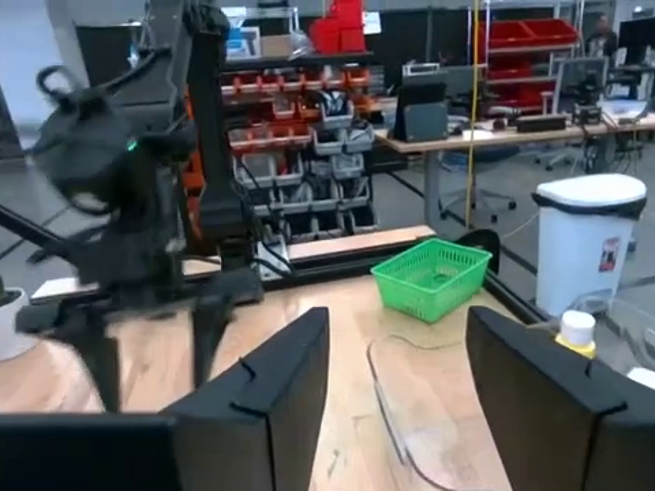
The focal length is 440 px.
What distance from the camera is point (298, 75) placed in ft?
7.055

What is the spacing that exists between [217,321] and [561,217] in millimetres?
1804

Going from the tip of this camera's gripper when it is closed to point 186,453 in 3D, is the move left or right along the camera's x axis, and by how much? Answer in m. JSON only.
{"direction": "left", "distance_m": 0.029}

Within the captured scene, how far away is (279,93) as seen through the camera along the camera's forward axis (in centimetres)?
217.7

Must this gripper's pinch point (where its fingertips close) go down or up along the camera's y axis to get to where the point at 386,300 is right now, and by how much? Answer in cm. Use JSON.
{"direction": "down", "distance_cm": 6.0}

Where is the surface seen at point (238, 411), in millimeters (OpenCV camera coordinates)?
(-12, 22, 59)

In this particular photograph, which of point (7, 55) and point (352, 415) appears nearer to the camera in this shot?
point (352, 415)

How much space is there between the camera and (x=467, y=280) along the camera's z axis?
0.607 meters

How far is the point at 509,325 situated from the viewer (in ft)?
0.293

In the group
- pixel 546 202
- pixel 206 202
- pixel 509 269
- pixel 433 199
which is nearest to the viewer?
pixel 206 202

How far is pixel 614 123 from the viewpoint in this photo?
92.18 inches

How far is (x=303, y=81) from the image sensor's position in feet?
7.039

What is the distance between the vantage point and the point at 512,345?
8.0cm

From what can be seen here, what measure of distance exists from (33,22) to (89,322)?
5.657 m

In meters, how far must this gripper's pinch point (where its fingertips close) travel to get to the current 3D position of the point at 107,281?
0.270

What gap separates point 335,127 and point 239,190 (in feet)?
5.357

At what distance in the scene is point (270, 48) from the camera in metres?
2.128

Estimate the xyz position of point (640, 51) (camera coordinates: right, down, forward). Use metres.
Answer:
(3.437, -2.136, 4.617)

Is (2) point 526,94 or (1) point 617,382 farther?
(2) point 526,94

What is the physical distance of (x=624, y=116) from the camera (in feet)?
8.000

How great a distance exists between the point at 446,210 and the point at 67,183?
322.8 centimetres

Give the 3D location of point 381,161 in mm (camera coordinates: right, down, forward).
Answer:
(551, -847, 4454)

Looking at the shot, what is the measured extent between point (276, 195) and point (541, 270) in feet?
4.448

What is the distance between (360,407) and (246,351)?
18.4cm

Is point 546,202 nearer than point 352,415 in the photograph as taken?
No

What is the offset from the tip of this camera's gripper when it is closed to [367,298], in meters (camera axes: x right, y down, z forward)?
(0.045, 0.061, 0.564)

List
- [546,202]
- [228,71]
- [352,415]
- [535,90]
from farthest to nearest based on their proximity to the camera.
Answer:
[535,90]
[228,71]
[546,202]
[352,415]
